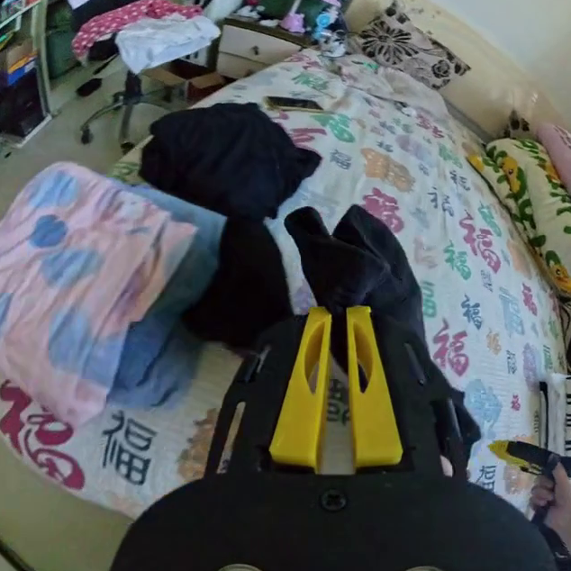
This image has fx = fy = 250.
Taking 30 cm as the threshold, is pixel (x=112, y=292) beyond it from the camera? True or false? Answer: false
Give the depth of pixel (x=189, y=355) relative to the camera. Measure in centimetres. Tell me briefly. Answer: Roughly 32.0 cm from the viewpoint.
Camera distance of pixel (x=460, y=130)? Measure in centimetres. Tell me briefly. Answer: That's 106.8 cm.
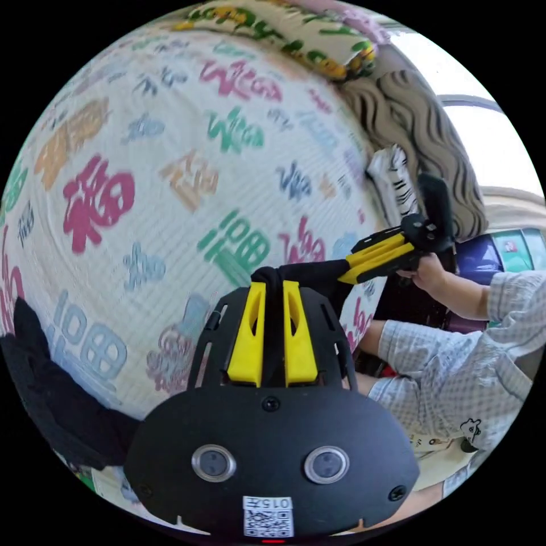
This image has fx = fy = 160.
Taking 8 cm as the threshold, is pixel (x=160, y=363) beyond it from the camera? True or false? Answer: true
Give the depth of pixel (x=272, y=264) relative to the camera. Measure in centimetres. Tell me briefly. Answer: Roughly 25.7 cm from the viewpoint.
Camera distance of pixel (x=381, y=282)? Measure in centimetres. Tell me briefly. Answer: That's 54.0 cm.
